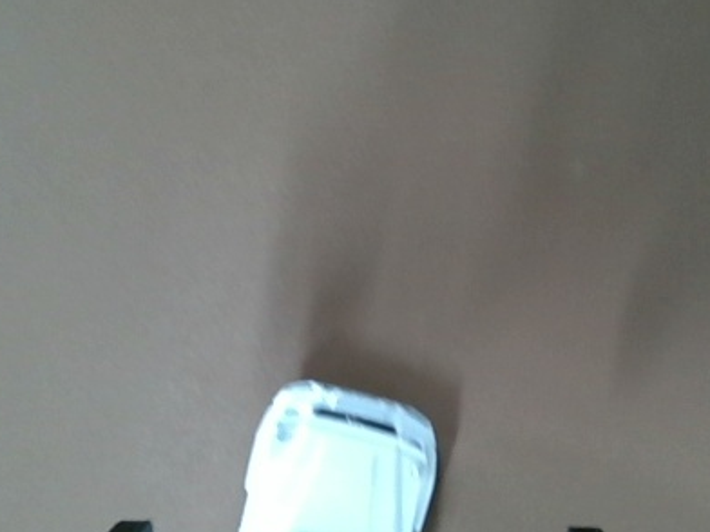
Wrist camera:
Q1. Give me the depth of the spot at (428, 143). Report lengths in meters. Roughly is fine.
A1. about 0.20 meters

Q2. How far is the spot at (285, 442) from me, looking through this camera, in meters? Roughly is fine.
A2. about 0.19 meters

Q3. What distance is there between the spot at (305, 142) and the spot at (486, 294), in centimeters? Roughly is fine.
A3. about 7 centimeters

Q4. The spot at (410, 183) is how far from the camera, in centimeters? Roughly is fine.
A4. about 20 centimeters

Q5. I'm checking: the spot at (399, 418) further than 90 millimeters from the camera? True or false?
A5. true

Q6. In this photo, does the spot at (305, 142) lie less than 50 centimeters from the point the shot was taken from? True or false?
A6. true

